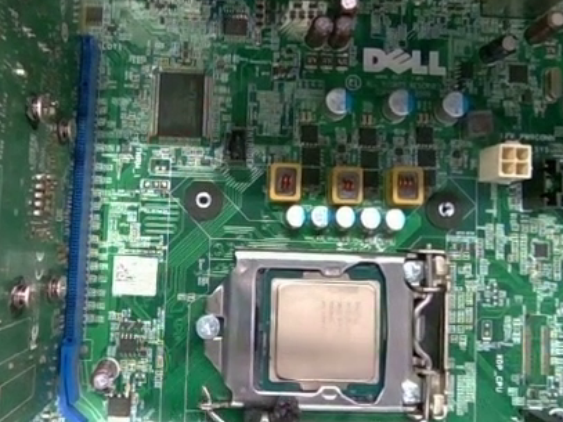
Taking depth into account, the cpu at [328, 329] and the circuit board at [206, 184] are 0.06 meters apart.
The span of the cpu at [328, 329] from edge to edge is 0.03 meters.
